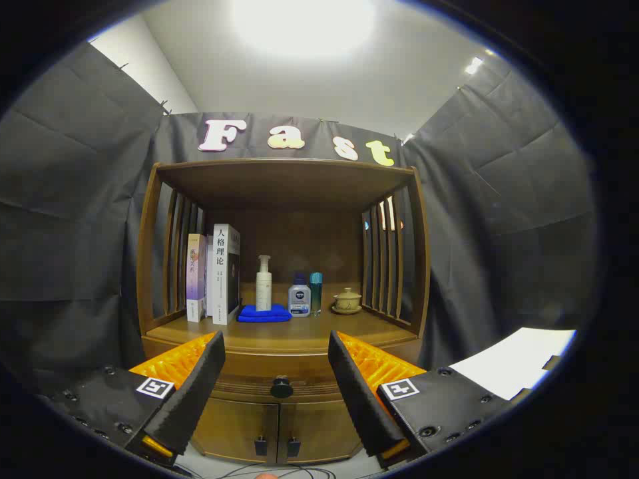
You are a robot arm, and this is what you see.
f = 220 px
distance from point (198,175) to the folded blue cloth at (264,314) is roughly 40.6 cm
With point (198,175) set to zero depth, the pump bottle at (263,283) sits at 15.1 cm.
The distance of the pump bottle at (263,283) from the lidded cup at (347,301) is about 24.0 cm.
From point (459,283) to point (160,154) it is 186.0 cm.
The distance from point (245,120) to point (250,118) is 4.5 cm.
